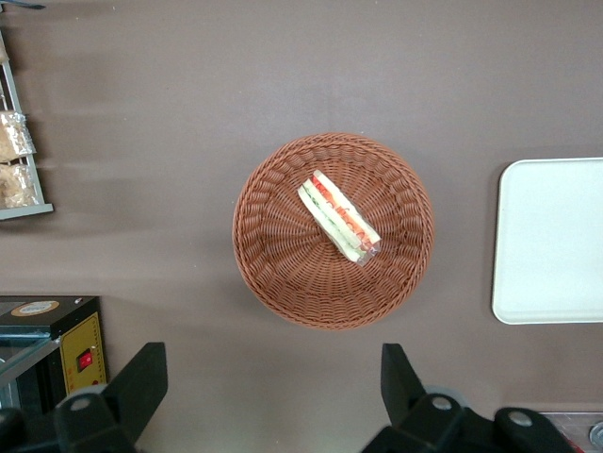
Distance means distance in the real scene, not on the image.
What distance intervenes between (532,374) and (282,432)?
448 millimetres

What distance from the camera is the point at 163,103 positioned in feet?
1.836

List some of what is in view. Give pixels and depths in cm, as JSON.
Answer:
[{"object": "cream tray", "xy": [552, 241], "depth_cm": 57.7}, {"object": "round reddish-brown wicker basket", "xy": [273, 264], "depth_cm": 58.9}, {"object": "red button", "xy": [86, 360], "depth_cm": 57.4}, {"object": "sandwich", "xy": [339, 216], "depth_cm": 48.7}]

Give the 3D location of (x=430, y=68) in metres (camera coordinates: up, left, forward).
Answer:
(0.241, -0.187, 0.538)

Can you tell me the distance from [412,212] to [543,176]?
21.7cm

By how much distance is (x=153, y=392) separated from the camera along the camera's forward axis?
5.33 inches

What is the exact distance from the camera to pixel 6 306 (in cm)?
57.6

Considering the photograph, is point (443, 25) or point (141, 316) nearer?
point (443, 25)

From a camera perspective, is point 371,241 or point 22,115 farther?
point 22,115

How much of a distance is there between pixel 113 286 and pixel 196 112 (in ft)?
1.056

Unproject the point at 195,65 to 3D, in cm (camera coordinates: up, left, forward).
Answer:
(25.0, 16.4, 54.8)

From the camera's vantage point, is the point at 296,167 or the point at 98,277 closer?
the point at 296,167

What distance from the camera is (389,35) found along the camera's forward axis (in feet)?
1.747

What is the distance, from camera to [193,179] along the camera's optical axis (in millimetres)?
580

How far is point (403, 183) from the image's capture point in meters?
0.525

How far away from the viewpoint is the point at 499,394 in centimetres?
62.9

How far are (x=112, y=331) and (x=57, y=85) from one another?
40.8 centimetres

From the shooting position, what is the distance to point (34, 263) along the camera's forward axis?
0.613m
